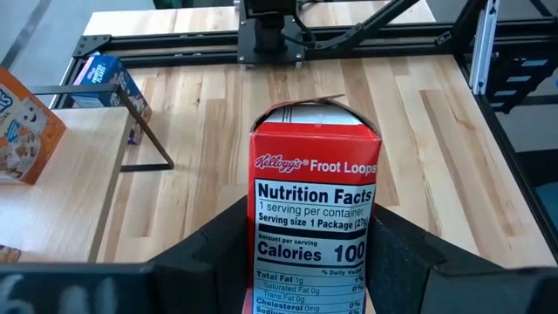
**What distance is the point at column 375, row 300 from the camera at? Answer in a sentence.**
The point at column 375, row 300 is at a depth of 3.3 inches.

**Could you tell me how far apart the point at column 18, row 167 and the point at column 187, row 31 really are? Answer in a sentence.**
A string stretched from the point at column 18, row 167 to the point at column 187, row 31 would measure 17.5 inches.

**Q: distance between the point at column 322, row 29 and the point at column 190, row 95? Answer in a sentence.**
The actual distance between the point at column 322, row 29 and the point at column 190, row 95 is close to 11.7 inches.

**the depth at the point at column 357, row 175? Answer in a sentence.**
The point at column 357, row 175 is at a depth of 3.1 inches.

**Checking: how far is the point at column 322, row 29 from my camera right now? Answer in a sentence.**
Measured from the camera, the point at column 322, row 29 is 22.6 inches away.

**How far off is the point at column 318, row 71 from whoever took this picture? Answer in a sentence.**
As far as I can tell, the point at column 318, row 71 is 21.5 inches from the camera.

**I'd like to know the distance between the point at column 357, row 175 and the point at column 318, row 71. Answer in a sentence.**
The direct distance between the point at column 357, row 175 and the point at column 318, row 71 works out to 19.7 inches.

